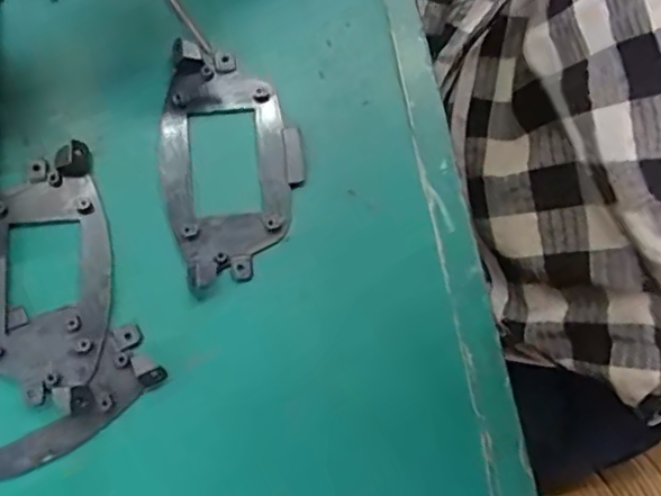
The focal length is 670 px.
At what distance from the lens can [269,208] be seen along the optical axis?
0.33m

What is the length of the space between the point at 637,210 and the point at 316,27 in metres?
0.19

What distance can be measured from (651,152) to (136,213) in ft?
0.82

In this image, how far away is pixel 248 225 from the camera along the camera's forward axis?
330 mm

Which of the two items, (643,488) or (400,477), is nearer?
(400,477)

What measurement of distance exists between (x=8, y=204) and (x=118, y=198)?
53 millimetres

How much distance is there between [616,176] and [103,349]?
27.4 centimetres

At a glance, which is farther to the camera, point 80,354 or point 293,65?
point 293,65

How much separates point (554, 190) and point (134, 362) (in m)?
0.28

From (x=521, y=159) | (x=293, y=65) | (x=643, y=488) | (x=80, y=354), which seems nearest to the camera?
(x=80, y=354)

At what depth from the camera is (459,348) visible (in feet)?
1.09

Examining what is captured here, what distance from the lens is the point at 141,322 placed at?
1.047 feet

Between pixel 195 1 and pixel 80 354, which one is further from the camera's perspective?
pixel 195 1

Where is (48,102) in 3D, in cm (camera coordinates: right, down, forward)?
(-14.5, -7.5, 33.8)

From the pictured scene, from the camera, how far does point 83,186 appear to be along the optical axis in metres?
0.33

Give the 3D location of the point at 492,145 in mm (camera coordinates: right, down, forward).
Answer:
(111, -70, 461)

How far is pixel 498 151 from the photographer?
45.8 cm

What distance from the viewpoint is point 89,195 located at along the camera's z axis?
1.080 feet

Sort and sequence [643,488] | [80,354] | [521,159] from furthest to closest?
[643,488] > [521,159] > [80,354]

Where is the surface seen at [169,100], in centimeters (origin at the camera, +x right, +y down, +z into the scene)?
(-8.2, -7.5, 33.8)

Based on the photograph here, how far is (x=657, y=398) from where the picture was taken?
0.42m

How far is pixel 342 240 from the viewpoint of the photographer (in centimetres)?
33.7

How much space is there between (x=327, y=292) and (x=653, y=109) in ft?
0.57
